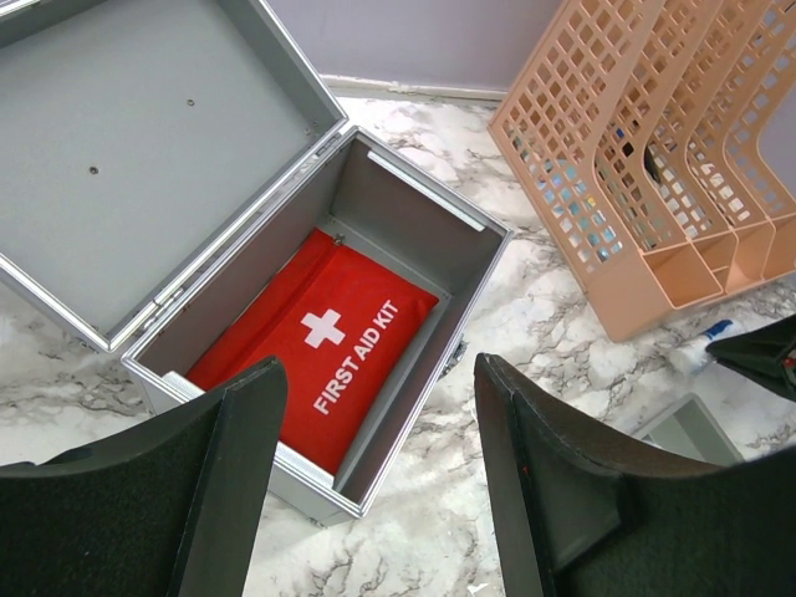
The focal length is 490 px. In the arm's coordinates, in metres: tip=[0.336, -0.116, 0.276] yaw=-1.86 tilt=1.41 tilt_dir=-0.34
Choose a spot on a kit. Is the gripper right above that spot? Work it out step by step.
Kit: pixel (194, 202)
Where the gripper would land: (308, 466)
Offset right in the image ≈ -0.094 m
Offset up in the image ≈ 0.171 m
Image right, in the arm's axes = (cos(yaw), sin(yaw)) = (cos(-1.86), sin(-1.86)) = (-0.285, -0.958)
Image up, in the arm's axes = (-sin(yaw), cos(yaw)) = (0.958, -0.285)
Move = offset right · image right + offset up · image up = -0.094 · (-0.285, -0.958) + 0.171 · (0.958, -0.285) = (0.191, 0.041) m
Goal = tip + move = (0.336, -0.116) + (0.191, 0.041) = (0.527, -0.075) m
Length of the move = √(0.191² + 0.041²) = 0.195 m
Lined up (within 0.02 m)? 0.195 ≥ 0.02, so no
